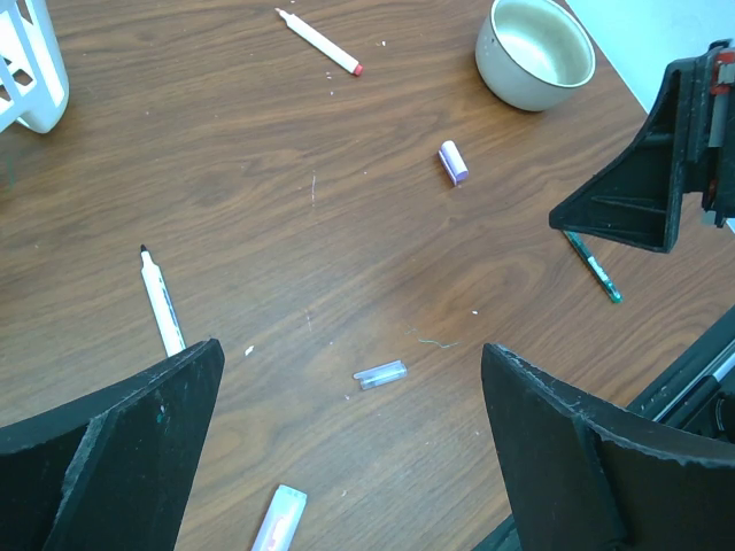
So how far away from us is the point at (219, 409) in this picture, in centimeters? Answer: 33 cm
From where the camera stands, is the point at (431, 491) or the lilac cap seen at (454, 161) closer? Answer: the point at (431, 491)
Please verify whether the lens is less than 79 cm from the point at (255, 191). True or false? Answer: true
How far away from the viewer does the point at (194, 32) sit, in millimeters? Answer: 440 mm
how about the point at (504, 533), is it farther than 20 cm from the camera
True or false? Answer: true
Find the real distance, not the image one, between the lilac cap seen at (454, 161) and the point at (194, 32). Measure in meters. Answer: 0.29 m
